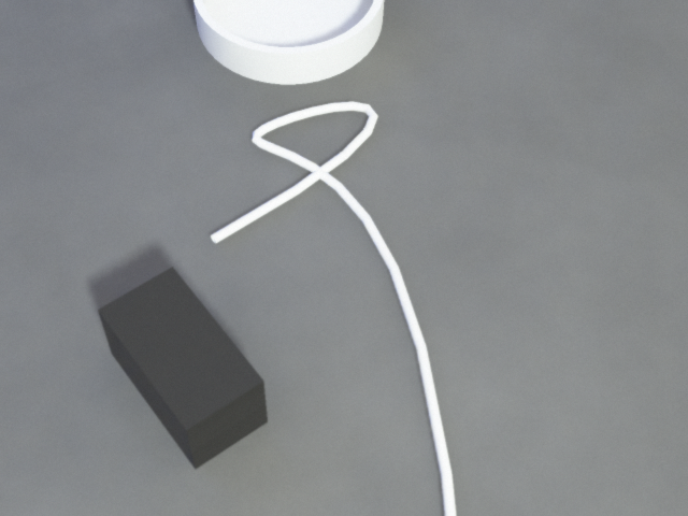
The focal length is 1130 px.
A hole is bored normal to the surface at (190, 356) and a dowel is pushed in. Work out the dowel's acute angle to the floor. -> 90°
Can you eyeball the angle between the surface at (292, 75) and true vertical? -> 1°
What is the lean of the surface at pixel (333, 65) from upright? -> 1°
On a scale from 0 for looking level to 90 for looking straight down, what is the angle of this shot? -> 55°
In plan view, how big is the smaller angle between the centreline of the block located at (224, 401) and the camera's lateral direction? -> 53°
